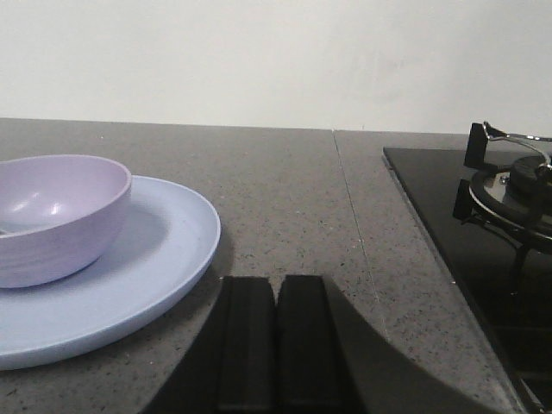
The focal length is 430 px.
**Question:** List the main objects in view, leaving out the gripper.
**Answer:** Bowl, plate, gas hob

**Question:** Is it the black gas hob at (504, 208) or the plate at (165, 250) that's closer to the camera?
**Answer:** the plate

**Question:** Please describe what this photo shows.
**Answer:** A pale pinkish-lilac bowl sits on a light blue plate at the left of a grey speckled countertop, with part of a black gas hob on the right. Dark gripper fingers reach in from the bottom, and a plain white wall is behind.

**Question:** Compare the depth of point (242, 301) and point (75, 15). Which is farther?
**Answer:** point (75, 15)

**Question:** i need the depth for point (453, 84)
**Answer:** 25.1 inches

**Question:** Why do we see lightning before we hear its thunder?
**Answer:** Light travels much faster through air than sound does.

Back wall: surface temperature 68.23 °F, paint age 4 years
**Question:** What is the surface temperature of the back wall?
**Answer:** The surface temperature of the back wall is 68.23 °F.

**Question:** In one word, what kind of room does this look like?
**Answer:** Kitchen

**Question:** Which is more close to camera, point (58, 144) or point (14, 386)?
**Answer:** point (14, 386)

